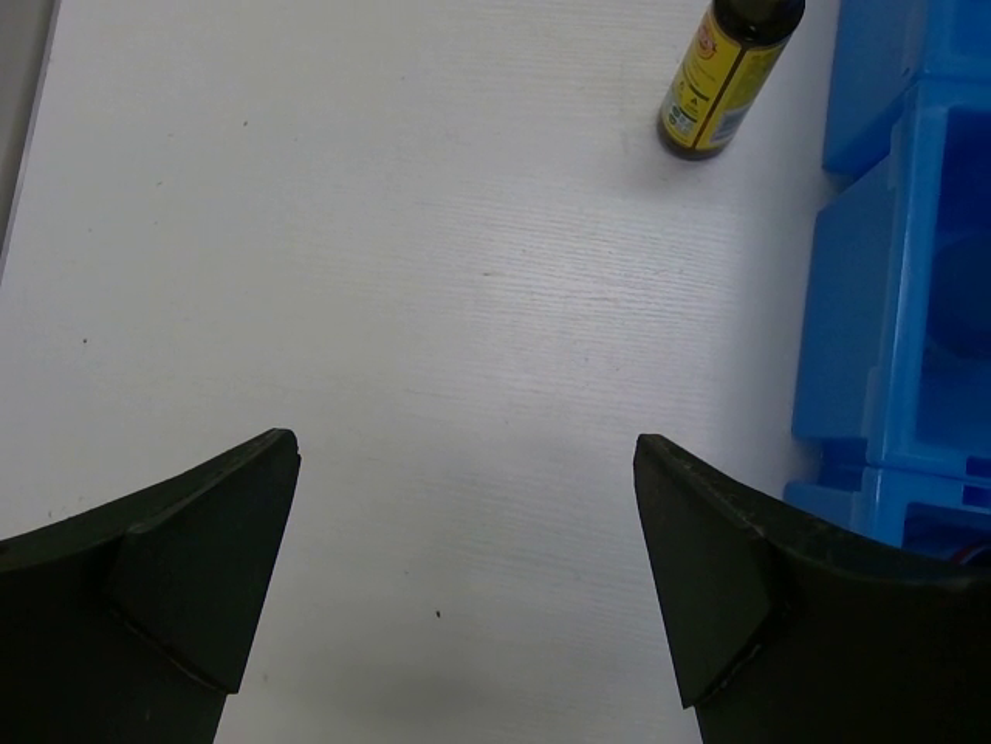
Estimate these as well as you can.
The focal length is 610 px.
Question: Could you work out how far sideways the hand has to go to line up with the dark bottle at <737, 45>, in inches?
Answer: right 4.4

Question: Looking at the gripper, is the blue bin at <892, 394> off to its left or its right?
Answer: right

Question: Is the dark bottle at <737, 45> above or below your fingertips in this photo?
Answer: above

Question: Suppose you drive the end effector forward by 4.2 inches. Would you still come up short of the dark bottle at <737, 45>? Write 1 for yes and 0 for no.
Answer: 1

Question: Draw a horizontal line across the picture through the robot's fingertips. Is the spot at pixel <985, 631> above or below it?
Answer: below

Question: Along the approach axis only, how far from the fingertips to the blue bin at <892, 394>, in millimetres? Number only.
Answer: 58

